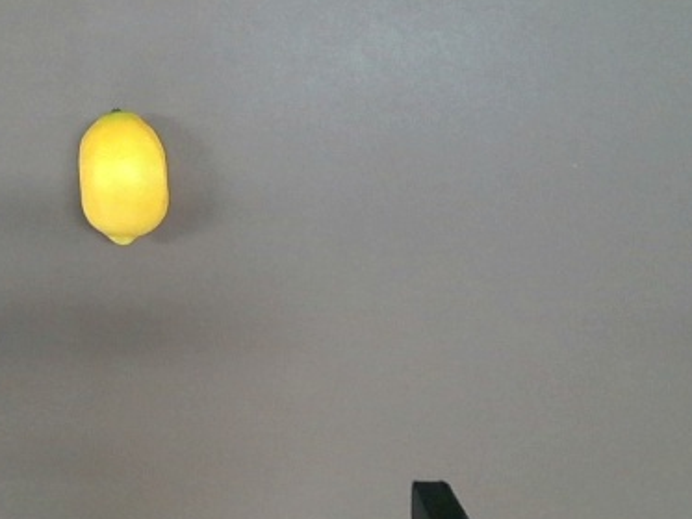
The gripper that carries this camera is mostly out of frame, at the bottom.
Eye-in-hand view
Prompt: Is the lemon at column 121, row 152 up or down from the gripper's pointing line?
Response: up

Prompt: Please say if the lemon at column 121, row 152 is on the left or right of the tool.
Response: left

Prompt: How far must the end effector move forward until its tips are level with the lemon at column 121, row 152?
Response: about 0.319 m

